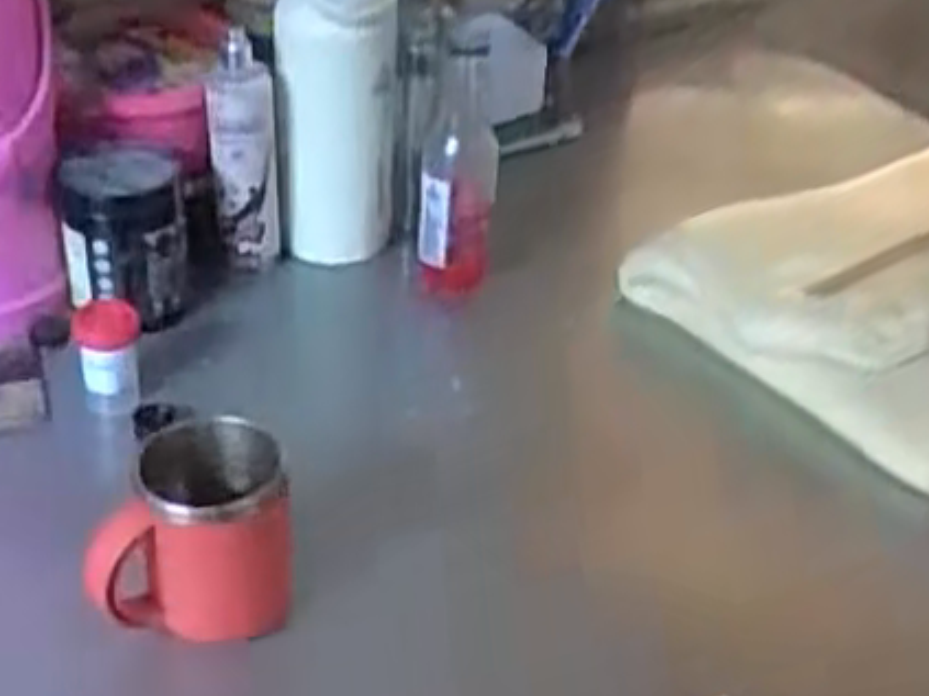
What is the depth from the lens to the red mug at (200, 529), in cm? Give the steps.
Edges: (198, 415), (198, 643)
Actual size across the line of sight ≈ 12.4 cm
Apparent size = 643 − 415 = 228 px
Focal length ≈ 1410 px
Distance = focal length × actual size / apparent size = 1410 × 12.4 / 228 = 76.7 cm
